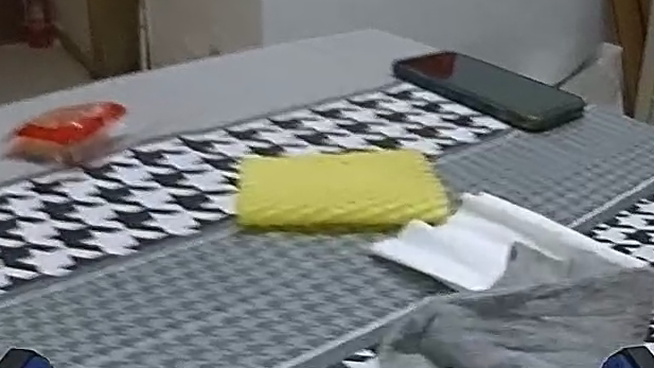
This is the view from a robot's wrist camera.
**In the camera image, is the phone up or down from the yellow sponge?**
Up.

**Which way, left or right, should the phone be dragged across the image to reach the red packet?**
Left.

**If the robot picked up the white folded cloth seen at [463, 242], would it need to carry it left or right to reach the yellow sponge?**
Left.

